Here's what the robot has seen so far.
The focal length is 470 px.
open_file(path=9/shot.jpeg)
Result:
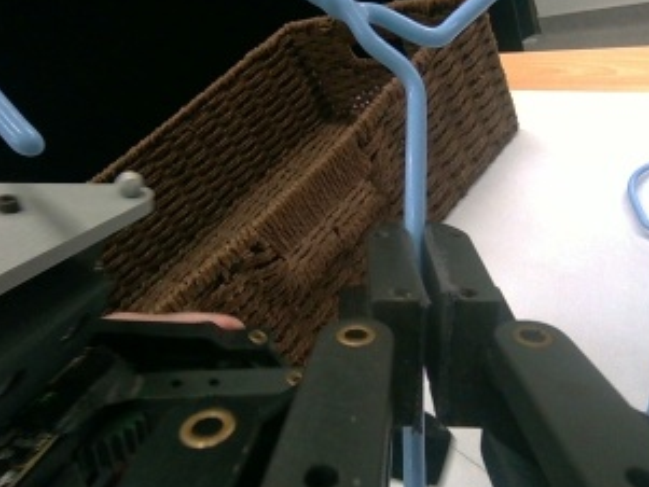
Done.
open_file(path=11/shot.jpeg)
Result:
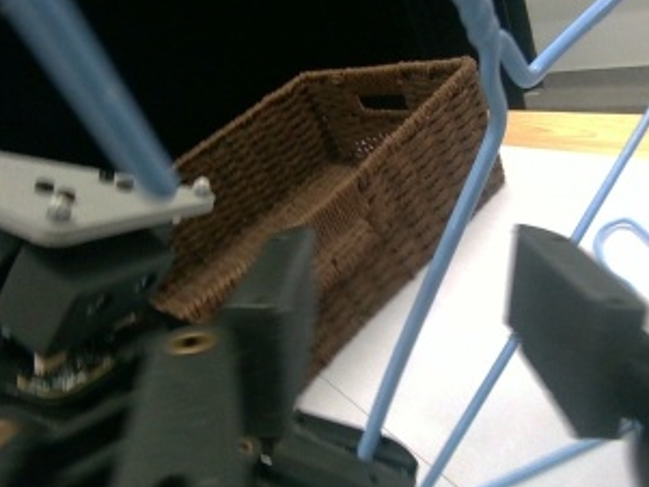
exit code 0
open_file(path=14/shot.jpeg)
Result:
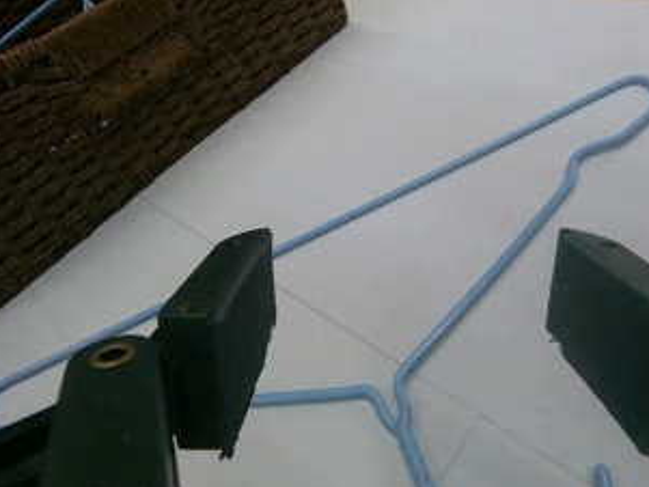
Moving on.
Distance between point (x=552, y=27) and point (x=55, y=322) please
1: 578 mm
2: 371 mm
2
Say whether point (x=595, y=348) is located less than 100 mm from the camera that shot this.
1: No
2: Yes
2
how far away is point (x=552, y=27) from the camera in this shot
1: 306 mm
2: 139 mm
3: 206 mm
1
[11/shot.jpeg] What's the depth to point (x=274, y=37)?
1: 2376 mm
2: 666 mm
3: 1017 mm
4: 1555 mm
3
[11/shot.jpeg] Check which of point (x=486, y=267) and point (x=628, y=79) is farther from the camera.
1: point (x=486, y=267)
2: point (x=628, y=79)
2
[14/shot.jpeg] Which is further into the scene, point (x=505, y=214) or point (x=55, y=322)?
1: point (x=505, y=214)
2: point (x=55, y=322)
2
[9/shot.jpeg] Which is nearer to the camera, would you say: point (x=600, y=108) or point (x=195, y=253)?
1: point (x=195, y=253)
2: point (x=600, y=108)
2
